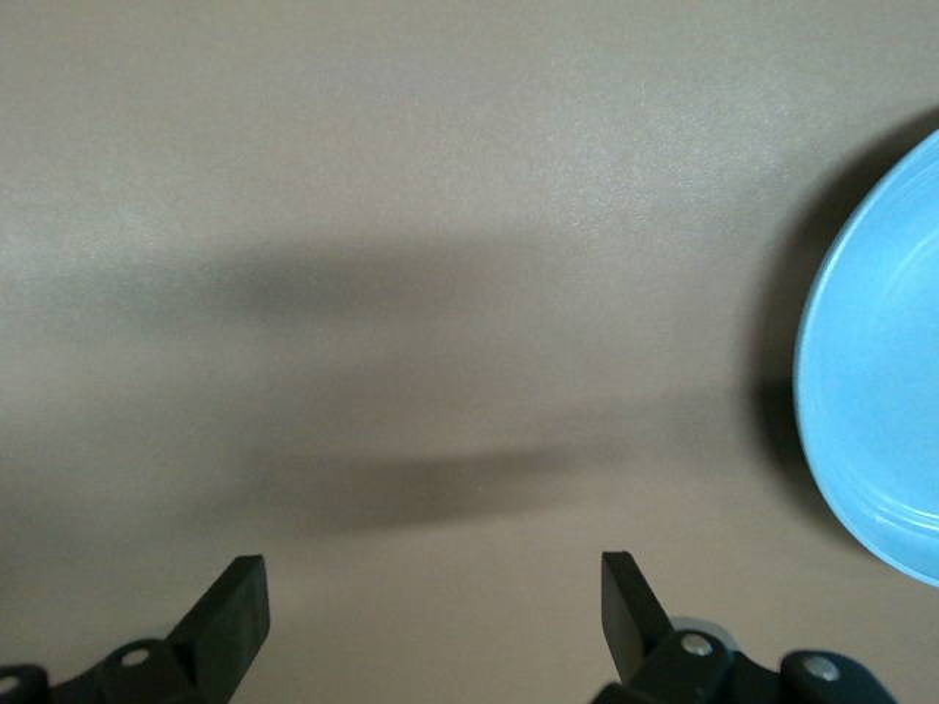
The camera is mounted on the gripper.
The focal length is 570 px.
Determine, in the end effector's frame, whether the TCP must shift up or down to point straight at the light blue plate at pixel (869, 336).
Up
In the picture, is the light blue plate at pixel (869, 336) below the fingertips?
Nope
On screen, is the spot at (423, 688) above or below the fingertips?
Below
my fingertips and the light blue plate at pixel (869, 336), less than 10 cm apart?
Nope
